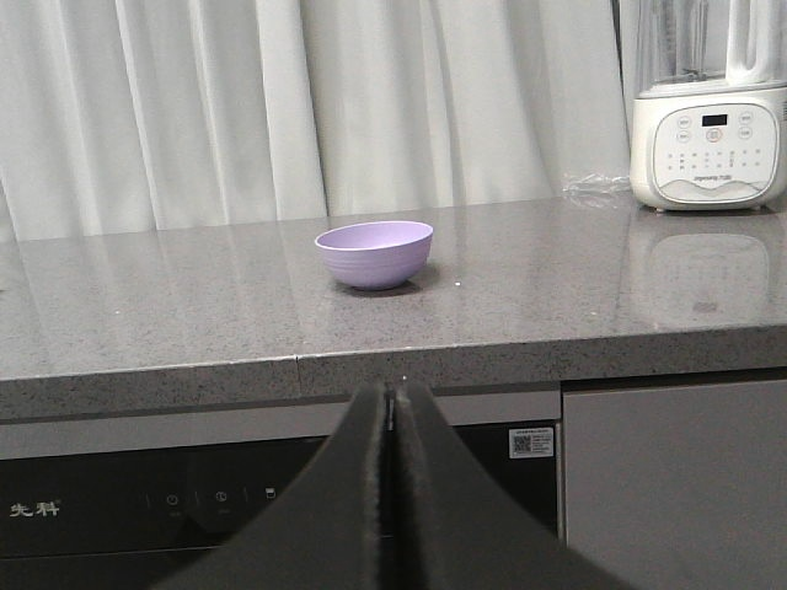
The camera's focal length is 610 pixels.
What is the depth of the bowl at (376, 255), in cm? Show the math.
Actual size ≈ 11.3 cm
Opposite edges: (322, 258), (428, 253)
Apparent size = √((428 - 322)² + (258 - 253)²) = 106 px
Distance = focal length · actual size / apparent size = 610 · 11.3 / 106 = 65.0 cm
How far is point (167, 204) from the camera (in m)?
1.140
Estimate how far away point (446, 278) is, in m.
0.697
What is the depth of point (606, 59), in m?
1.049
